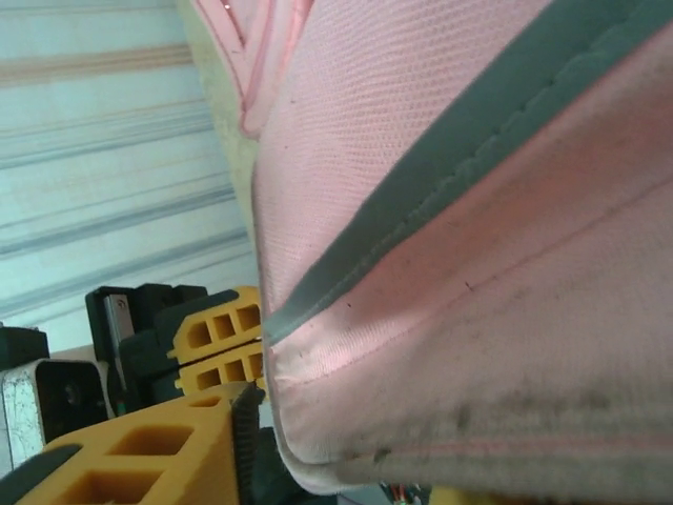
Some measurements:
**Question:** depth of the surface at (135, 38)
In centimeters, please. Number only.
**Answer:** 59.2

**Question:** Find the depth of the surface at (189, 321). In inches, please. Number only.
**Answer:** 6.9

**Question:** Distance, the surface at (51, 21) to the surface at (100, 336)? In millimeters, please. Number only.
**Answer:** 571

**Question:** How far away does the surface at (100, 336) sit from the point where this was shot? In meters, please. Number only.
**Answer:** 0.184

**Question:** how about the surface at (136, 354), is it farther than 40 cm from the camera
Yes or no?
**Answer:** no

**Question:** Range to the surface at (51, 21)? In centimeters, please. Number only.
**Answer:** 54.5

